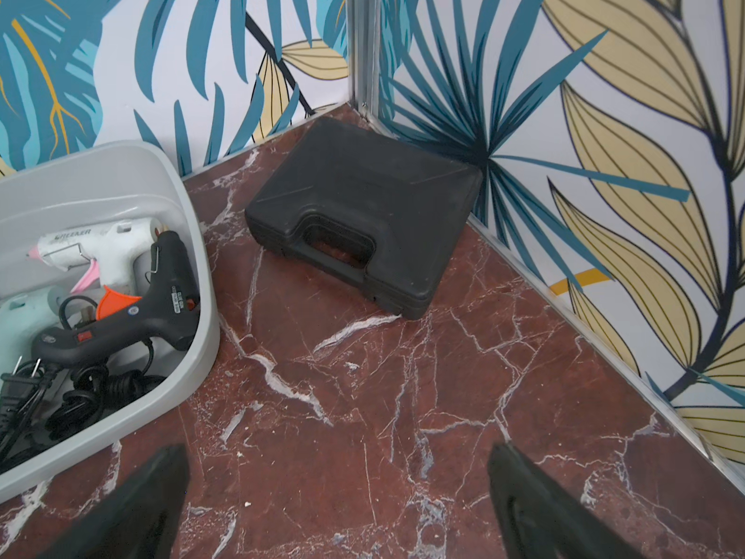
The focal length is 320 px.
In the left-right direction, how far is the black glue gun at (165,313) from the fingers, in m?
0.183 meters left.
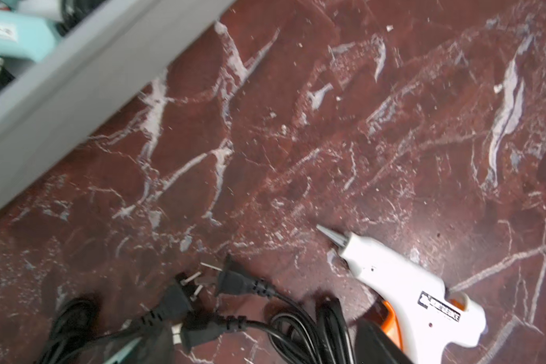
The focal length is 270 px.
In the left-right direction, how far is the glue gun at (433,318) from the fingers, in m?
0.115 meters right.
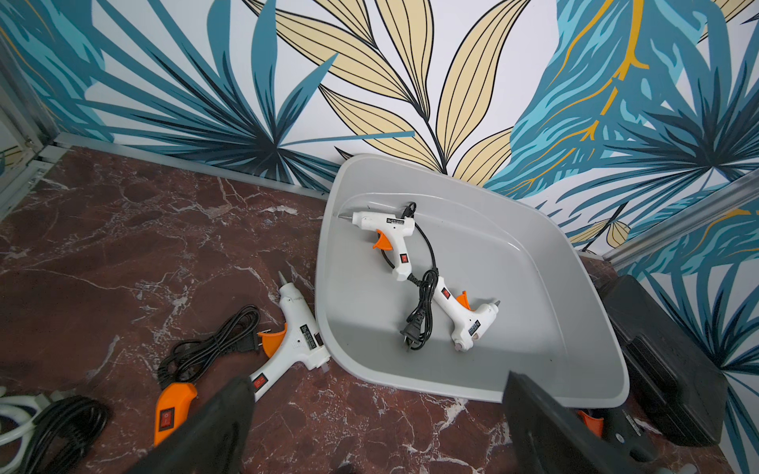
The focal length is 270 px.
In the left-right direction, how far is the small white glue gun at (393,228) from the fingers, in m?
0.025 meters right.
